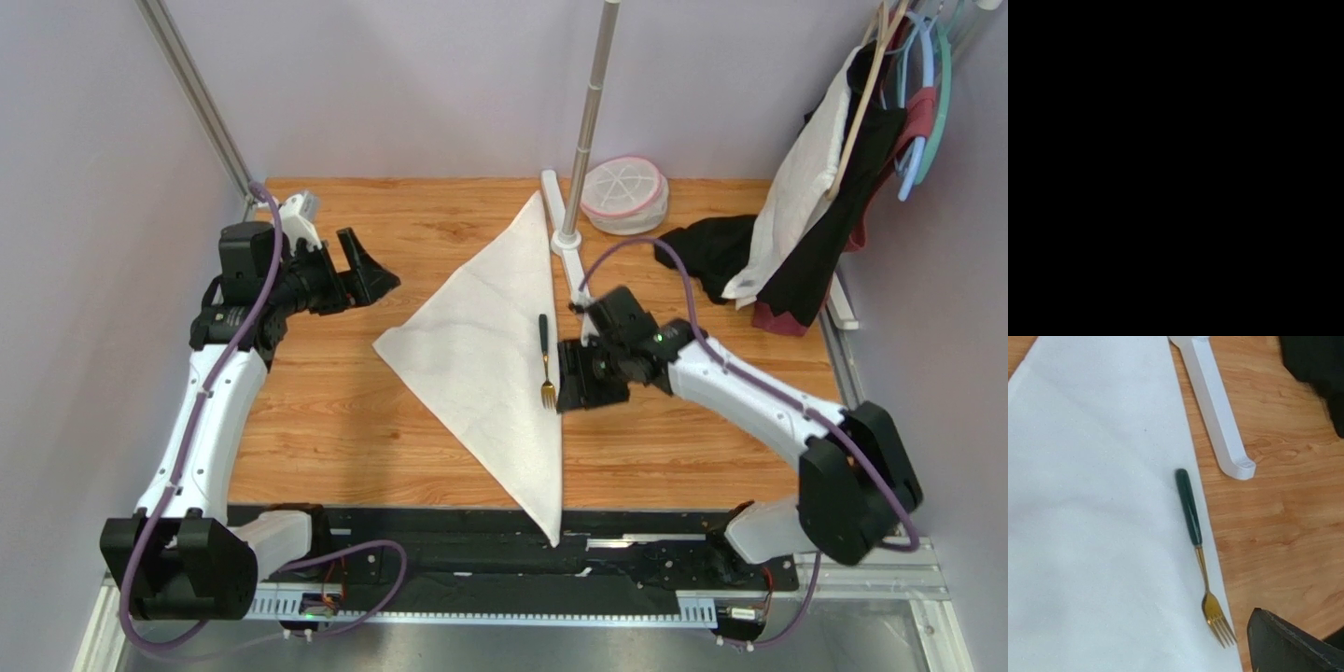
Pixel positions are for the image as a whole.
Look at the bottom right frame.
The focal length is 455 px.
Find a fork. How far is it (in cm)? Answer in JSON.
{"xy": [1201, 552], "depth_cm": 48.7}
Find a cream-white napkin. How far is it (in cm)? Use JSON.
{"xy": [1080, 548], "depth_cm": 41.4}
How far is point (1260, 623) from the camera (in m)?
0.137
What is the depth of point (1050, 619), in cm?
39.1
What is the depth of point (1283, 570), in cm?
56.0
